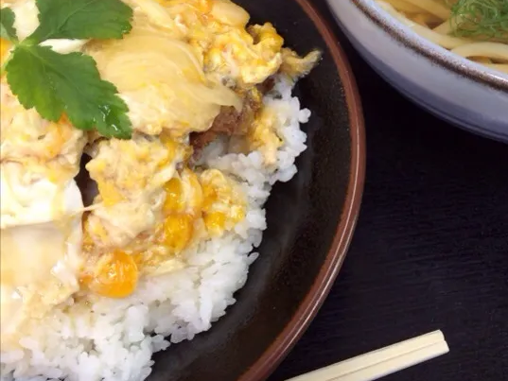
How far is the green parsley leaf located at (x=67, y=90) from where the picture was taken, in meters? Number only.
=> 0.337
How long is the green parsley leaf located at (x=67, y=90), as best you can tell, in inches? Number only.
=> 2.0
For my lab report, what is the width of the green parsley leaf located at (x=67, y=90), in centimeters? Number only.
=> 2.8
